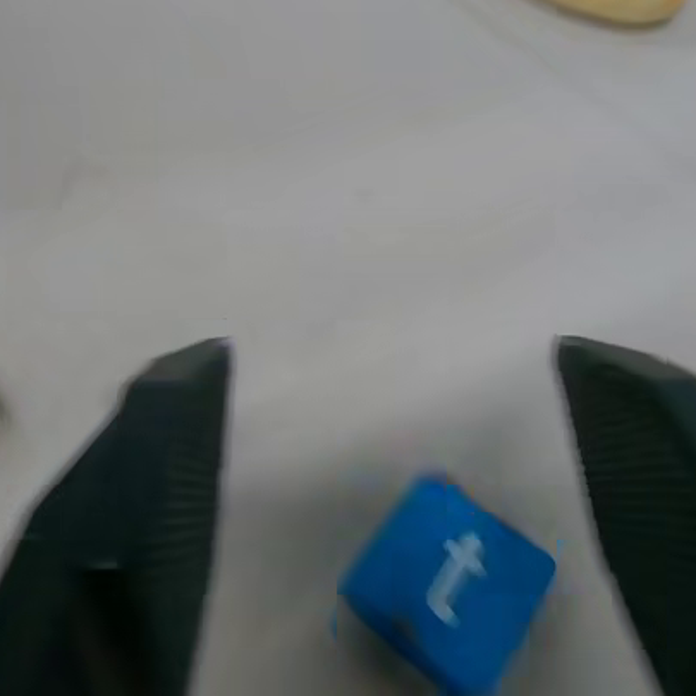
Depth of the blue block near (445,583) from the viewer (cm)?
11.2 cm.
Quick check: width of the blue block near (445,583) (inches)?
1.1 in.
